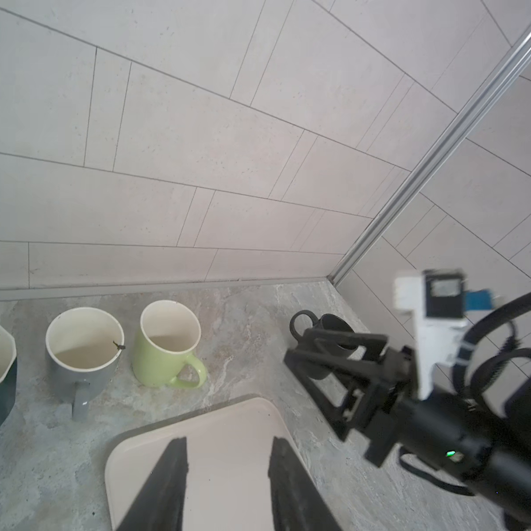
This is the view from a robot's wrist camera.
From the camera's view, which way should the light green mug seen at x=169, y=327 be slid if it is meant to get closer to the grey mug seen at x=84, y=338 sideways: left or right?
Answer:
Left
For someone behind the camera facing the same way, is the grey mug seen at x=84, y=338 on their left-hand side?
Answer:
Yes
